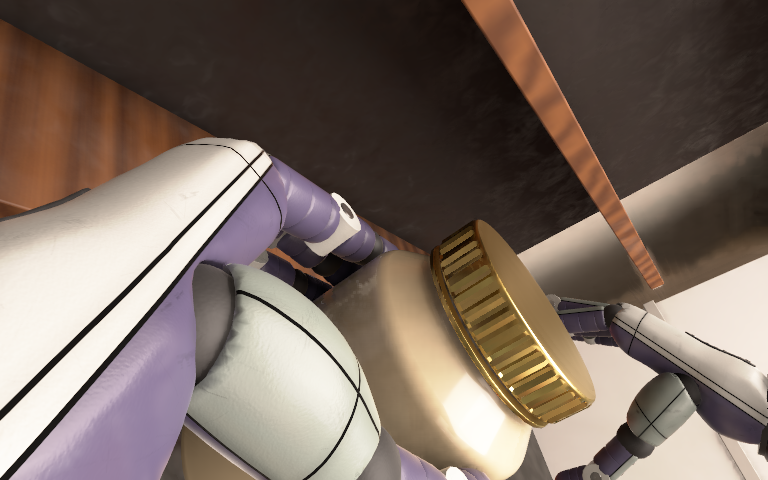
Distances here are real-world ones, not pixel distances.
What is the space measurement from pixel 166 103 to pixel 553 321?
0.48m

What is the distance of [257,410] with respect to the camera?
0.08 m

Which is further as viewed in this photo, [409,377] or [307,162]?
[307,162]

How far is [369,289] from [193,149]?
6.9 cm

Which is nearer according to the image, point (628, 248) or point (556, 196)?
point (628, 248)

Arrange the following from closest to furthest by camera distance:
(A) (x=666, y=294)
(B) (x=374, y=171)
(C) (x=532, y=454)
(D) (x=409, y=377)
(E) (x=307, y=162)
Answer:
(D) (x=409, y=377), (E) (x=307, y=162), (B) (x=374, y=171), (C) (x=532, y=454), (A) (x=666, y=294)

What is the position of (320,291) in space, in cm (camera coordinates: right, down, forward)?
(-2.6, 2.1, 20.3)

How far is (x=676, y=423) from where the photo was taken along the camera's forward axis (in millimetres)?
302

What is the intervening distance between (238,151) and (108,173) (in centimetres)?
36.2

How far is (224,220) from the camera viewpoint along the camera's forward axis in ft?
0.31

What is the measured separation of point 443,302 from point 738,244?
2.06 meters

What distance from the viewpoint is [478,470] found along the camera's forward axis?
5.62 inches

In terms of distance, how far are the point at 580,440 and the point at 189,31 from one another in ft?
3.77

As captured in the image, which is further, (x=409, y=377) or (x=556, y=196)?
(x=556, y=196)

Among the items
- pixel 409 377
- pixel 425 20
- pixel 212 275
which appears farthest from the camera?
pixel 425 20

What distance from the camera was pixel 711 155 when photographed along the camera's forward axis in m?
1.16

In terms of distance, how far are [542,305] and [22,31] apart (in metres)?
0.48

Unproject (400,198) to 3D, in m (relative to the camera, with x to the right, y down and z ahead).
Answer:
(0.026, -0.065, 0.780)

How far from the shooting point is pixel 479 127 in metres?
0.69

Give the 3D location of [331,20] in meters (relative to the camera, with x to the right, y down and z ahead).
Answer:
(-0.051, -0.214, 0.489)

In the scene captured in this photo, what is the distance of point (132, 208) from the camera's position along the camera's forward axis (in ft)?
0.26

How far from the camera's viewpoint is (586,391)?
149mm

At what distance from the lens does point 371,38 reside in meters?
0.52
